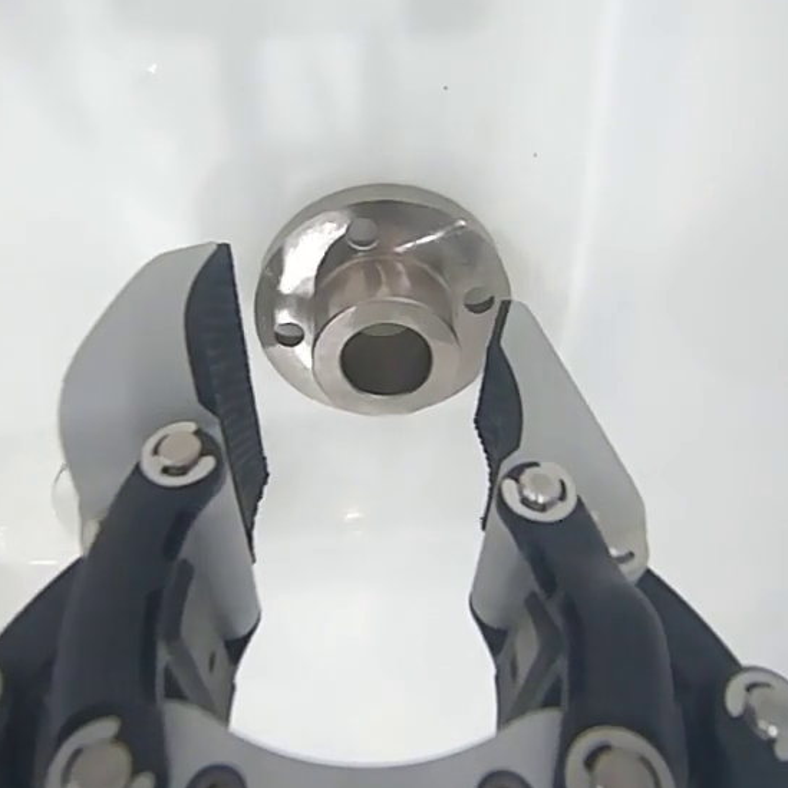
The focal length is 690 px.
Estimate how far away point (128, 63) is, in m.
0.128
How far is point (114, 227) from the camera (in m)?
0.146
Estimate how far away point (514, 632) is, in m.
0.084
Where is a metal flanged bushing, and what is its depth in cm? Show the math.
Position in the image: (378, 294)
Opposite edges: (337, 406), (418, 191)
Size in the image = sqrt((418 - 337)^2 + (406 - 191)^2) = 230 px
Actual size: about 4.6 cm
Distance = focal length * actual size / size in the image = 690 * 4.6 / 230 = 13.8 cm
